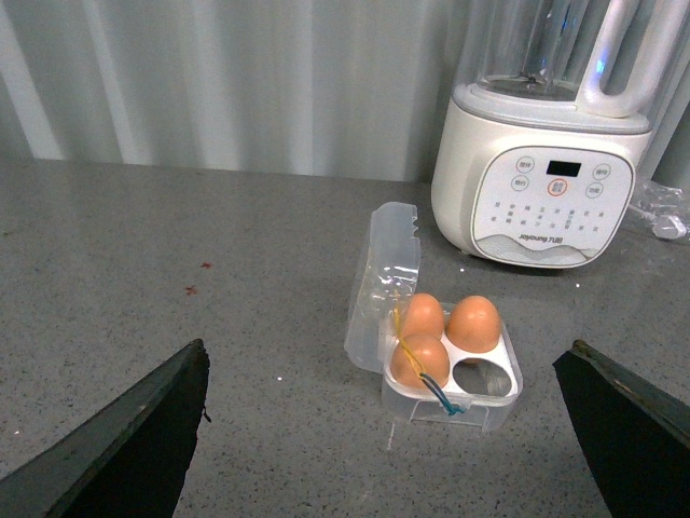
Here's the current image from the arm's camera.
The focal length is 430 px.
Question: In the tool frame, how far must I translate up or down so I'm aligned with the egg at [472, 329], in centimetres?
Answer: Down: 13.3 centimetres

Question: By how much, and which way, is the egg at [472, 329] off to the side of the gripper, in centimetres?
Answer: Right: 8.7 centimetres

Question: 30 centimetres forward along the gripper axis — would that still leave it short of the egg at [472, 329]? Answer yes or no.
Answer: No

